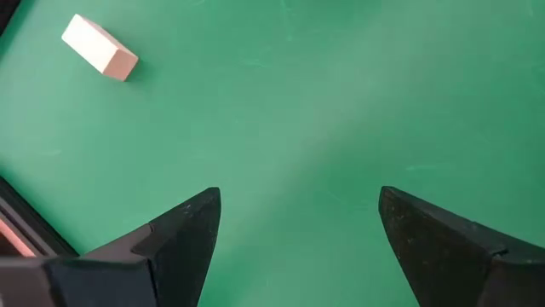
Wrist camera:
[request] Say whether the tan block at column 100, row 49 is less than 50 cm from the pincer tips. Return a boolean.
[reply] true
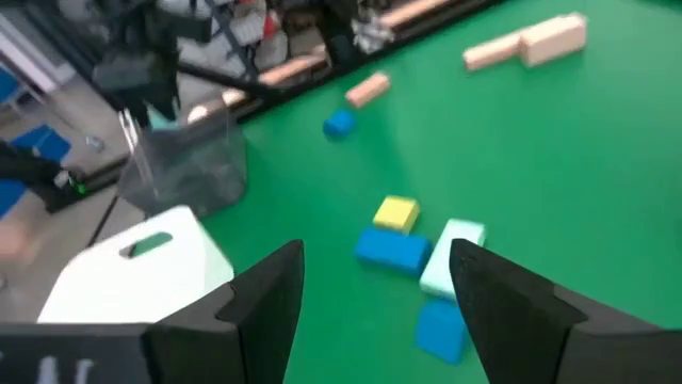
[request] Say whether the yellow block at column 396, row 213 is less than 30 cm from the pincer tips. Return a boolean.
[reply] true
